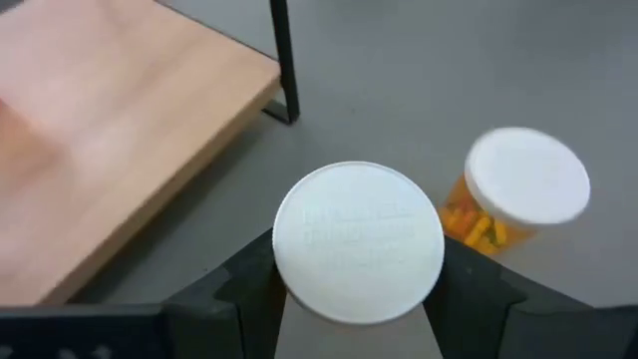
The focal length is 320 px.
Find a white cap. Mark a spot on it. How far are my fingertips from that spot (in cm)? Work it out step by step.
Where the fingertips would meet: at (351, 238), depth ~ 11.0 cm
White cap: at (357, 234), depth ~ 7.5 cm
Ahead = object depth - fingertip depth = 7.5 - 11.0 = -3.5 cm
Right of the fingertips ~ -0.2 cm
Down from the fingertips ~ -0.7 cm
Straight-line distance = sqrt(ahead**2 + right**2 + down**2) = sqrt((-3.5)**2 + (-0.2)**2 + (-0.7)**2) = 3.6 cm
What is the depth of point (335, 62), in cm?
24.9
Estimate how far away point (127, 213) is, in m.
0.141
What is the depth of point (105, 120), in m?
0.167
